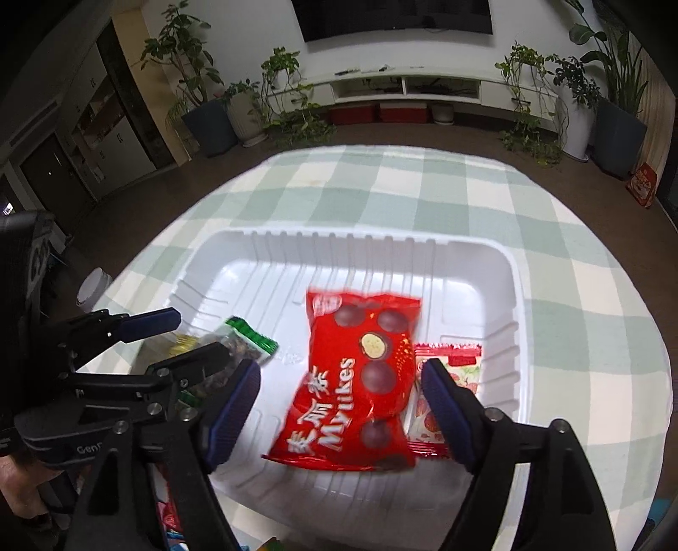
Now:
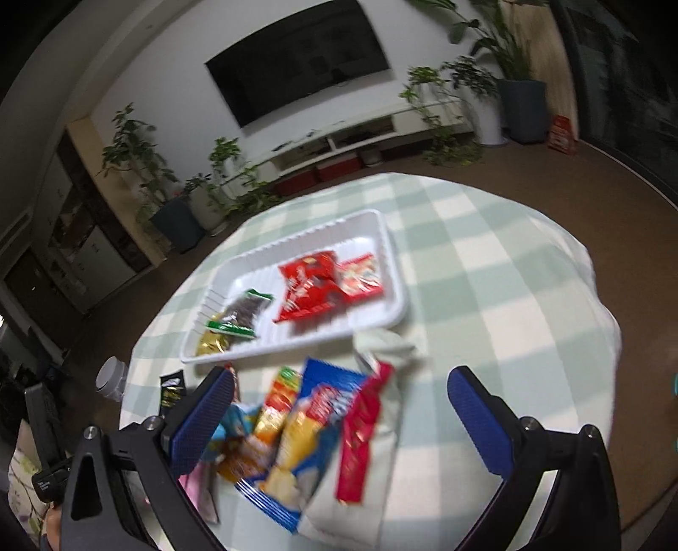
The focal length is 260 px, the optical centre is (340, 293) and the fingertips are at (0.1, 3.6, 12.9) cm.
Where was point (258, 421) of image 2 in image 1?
out of view
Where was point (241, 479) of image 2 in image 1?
out of view
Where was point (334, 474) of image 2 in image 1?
out of view
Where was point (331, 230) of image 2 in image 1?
[414, 248]
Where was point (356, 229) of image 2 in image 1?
[460, 264]
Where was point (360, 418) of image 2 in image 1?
out of view
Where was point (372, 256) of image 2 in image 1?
[480, 354]
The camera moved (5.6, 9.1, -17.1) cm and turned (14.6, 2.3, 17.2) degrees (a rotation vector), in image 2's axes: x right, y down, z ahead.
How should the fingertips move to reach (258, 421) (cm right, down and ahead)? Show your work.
Same point in image 1: out of view, so can't triangulate
Depth by eye: about 18.5 cm
Right of the camera: about -6.6 cm
Down from the camera: about 10.4 cm
Offset = (right, down, depth) - fingertips = (-6.6, 10.4, 18.5) - (0.1, 3.6, 12.9) = (-6.7, 6.8, 5.6) cm
Is that point where the fingertips would close? no
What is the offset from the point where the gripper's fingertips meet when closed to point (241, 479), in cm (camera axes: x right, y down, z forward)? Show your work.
Same point in image 1: out of view, so can't triangulate
Depth by eye: about 15.3 cm
Right of the camera: about -7.7 cm
Down from the camera: about 14.4 cm
Offset = (right, down, depth) - fingertips = (-7.7, 14.4, 15.3) - (0.1, 3.6, 12.9) = (-7.8, 10.8, 2.4) cm
Is that point where the fingertips would close? no
